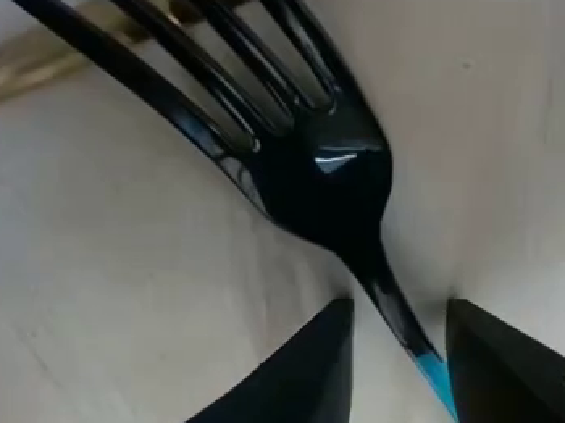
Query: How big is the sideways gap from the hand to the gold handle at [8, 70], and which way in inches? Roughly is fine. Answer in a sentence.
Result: The sideways correction needed to align the end effector with the gold handle at [8, 70] is 2 in to the left.
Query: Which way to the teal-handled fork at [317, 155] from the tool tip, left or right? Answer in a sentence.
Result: To center on the teal-handled fork at [317, 155], the arm must translate left.
